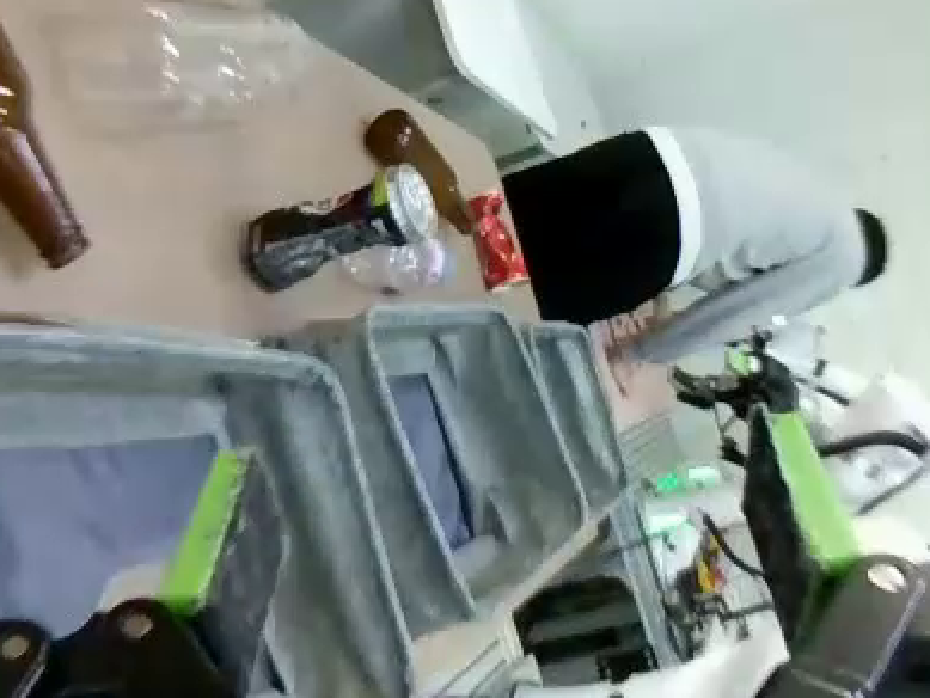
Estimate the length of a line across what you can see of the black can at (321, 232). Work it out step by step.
Real size ≈ 13.8 cm
Edges: (243, 260), (428, 196)
Size in the image = √((428 − 243)² + (260 − 196)²) = 196 px
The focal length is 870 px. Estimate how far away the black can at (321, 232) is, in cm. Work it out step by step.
Depth = focal length × real size / size in the image = 870 × 13.8 / 196 = 61.3 cm
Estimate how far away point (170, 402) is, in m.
0.466
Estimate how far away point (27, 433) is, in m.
0.361
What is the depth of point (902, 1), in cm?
327.9
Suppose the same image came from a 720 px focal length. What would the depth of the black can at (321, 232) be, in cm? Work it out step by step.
Depth = focal length × real size / size in the image = 720 × 13.8 / 196 = 50.7 cm
